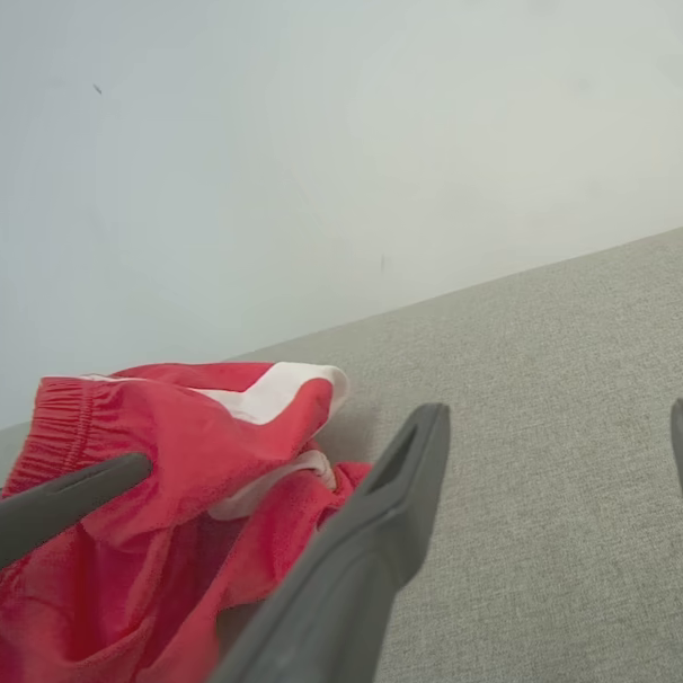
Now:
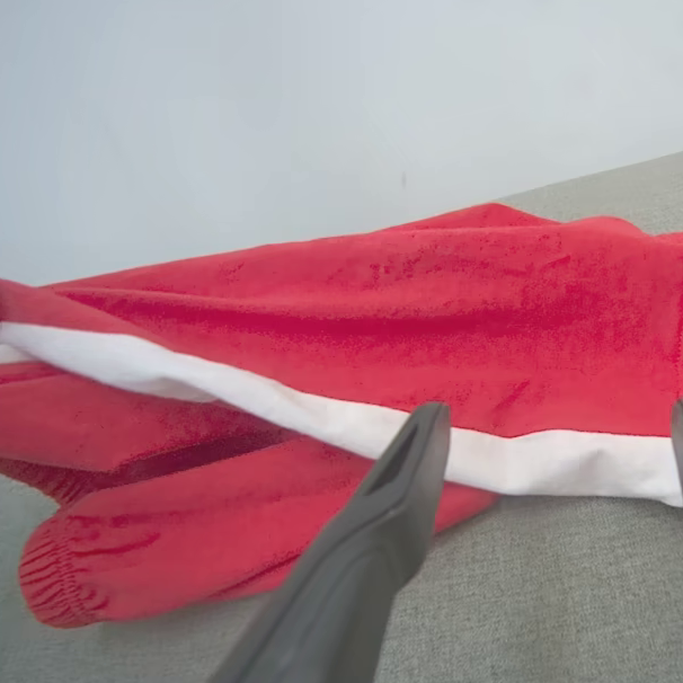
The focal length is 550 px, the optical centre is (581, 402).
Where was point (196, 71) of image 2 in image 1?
[178, 170]
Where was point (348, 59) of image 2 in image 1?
[325, 156]
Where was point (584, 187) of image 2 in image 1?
[551, 281]
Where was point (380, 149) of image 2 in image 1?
[357, 236]
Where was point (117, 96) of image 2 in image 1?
[100, 194]
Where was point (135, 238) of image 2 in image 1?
[115, 325]
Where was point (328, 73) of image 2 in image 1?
[306, 170]
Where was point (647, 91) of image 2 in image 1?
[607, 178]
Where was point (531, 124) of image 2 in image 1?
[500, 210]
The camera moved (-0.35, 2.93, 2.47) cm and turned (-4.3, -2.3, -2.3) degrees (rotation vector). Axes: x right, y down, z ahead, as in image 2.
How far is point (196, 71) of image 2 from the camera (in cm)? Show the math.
Match in image 1: (178, 170)
Lens distortion: too large to triangulate
Depth by eye ≈ 52.2 cm
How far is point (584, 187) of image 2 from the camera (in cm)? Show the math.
Match in image 1: (551, 281)
Lens distortion: small
Corrected for the turn = (551, 281) rotated by (4.3, 2.3, 2.3) degrees = (579, 236)
Parallax in y = 236 − 187 = 49 px
Pixels from centre = 236 − 402 = -166 px
Depth = (focal length × move down − pixels from centre × move ahead) / parallax = (550 × 2.93 − (-166) × 2.47) / 49 = (1611.5 − (-410.02)) / 49 = 2021.52 / 49 = 41.3 cm
